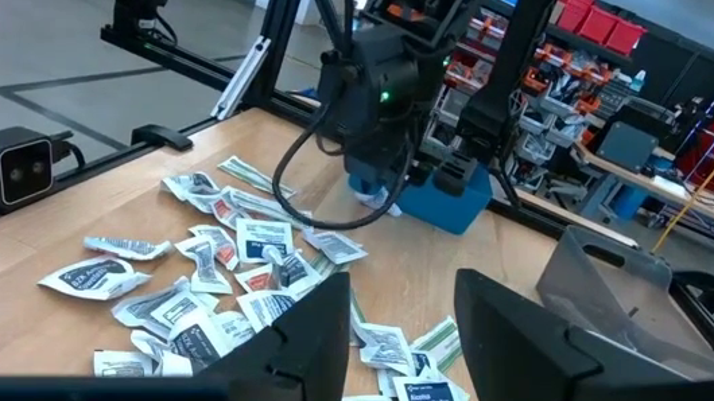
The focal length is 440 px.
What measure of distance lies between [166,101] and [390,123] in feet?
8.48

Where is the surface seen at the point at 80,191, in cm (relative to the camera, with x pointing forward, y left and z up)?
(36.7, 23.2, 0.7)

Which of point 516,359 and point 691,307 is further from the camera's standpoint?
point 691,307

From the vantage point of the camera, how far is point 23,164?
0.32m

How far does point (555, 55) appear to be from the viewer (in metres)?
1.97

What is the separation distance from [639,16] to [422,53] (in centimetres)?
421.1

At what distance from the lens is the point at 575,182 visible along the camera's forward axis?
3.63 metres

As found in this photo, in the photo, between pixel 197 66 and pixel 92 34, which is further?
pixel 92 34

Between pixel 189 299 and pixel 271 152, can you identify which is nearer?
pixel 189 299

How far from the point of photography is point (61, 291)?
0.27 meters

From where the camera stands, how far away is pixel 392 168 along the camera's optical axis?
0.42 metres

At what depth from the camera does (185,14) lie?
371.3 cm

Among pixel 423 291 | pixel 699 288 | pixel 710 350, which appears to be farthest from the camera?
pixel 699 288

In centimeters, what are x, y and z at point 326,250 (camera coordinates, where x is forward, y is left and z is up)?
(41.2, 2.8, -4.8)

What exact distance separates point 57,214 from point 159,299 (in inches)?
4.68

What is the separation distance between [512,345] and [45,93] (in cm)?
266.8

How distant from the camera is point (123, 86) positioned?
2.58m

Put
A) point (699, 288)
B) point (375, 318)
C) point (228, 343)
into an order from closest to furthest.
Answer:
point (228, 343), point (375, 318), point (699, 288)

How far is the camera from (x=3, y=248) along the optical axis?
28.9 centimetres

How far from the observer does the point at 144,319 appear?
276 mm

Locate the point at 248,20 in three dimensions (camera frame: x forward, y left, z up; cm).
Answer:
(433.9, 106.3, 176.2)

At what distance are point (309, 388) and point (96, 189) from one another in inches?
15.23

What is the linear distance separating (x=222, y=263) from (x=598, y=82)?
82.53 inches
